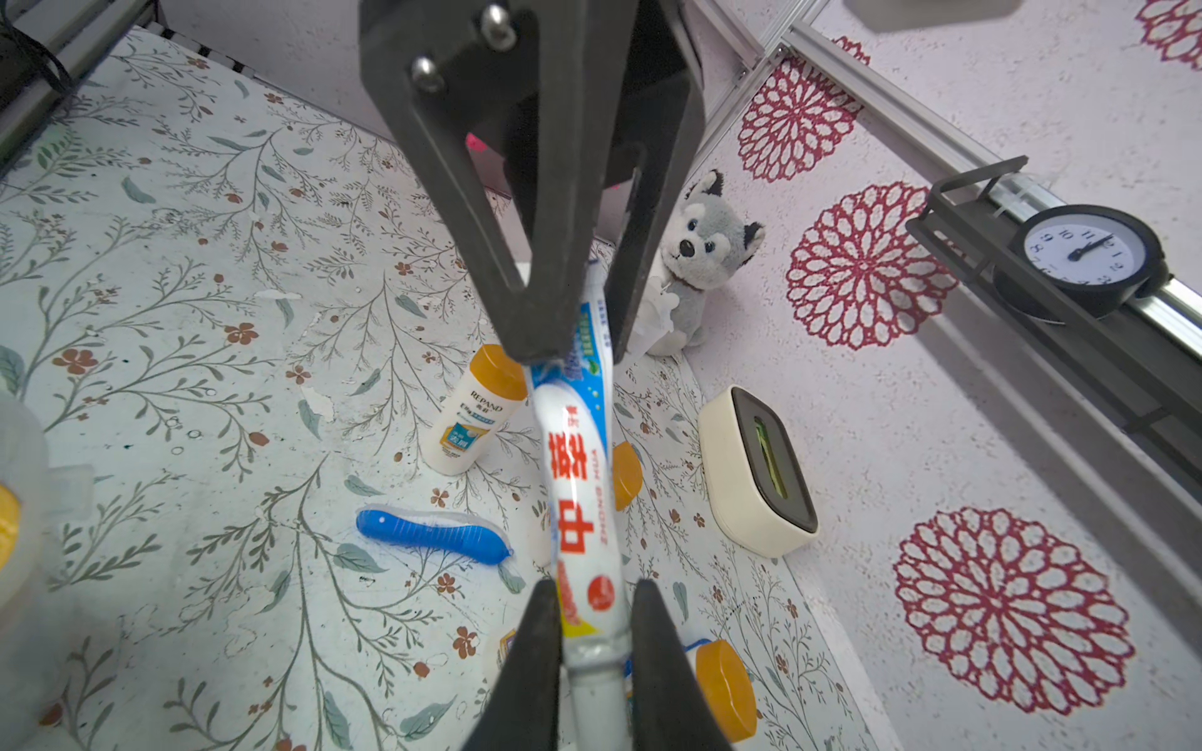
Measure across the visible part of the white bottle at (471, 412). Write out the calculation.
True size ≈ 3.8 cm
Endpoints: (450, 394), (495, 431)
Apparent size = √((495 − 450)² + (431 − 394)²) = 58 px
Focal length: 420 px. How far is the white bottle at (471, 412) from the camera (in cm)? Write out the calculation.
Distance from the camera = focal length × true size / apparent size = 420 × 3.8 / 58 = 27.5 cm
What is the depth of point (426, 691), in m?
0.245
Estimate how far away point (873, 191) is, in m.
0.565
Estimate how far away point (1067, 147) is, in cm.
42.5
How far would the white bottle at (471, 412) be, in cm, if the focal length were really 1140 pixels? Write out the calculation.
Distance from the camera = focal length × true size / apparent size = 1140 × 3.8 / 58 = 74.7 cm
